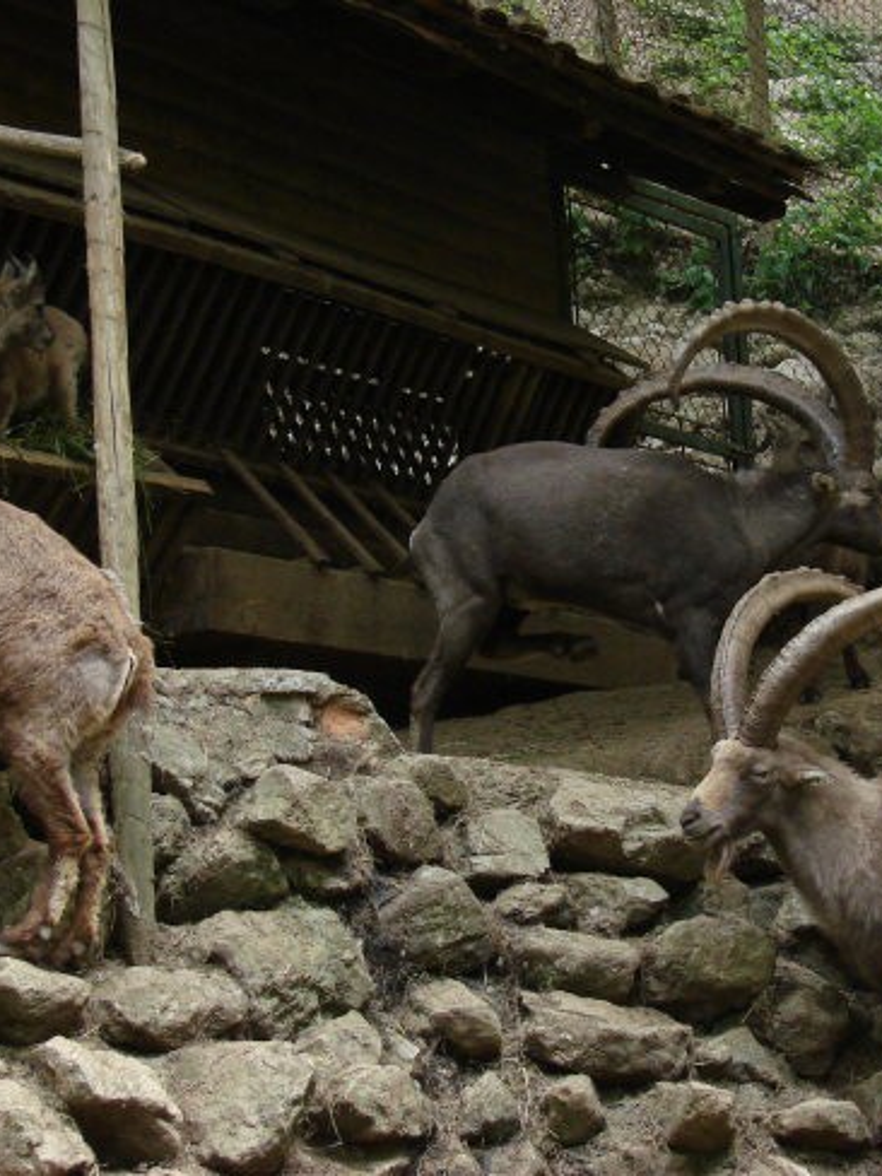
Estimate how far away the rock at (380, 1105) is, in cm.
595.3
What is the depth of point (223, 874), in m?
6.473
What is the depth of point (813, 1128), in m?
6.699
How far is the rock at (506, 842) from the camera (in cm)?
722.7
